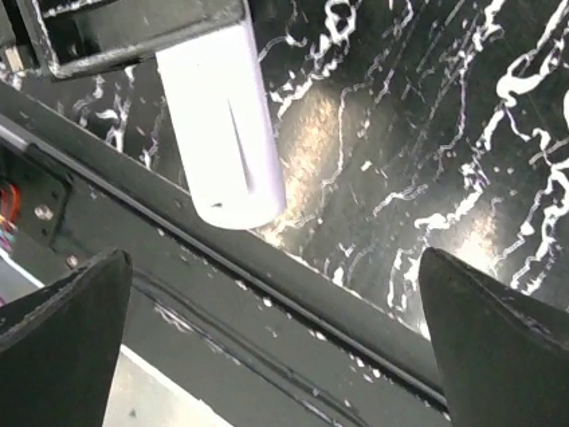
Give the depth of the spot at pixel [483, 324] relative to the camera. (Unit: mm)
104

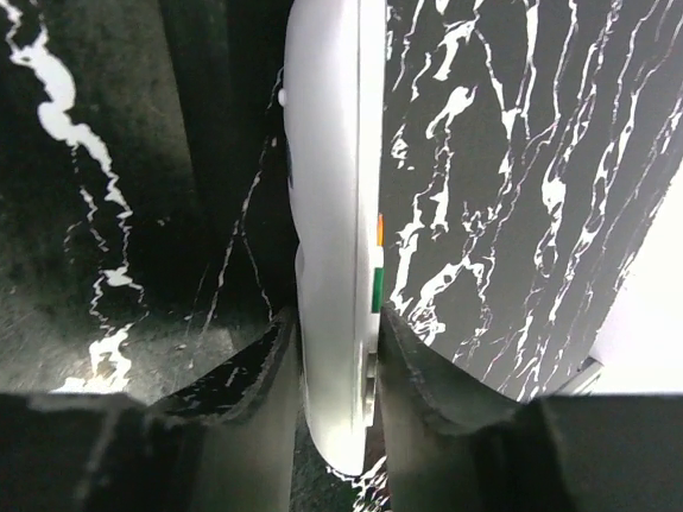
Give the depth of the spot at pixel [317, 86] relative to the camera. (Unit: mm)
93

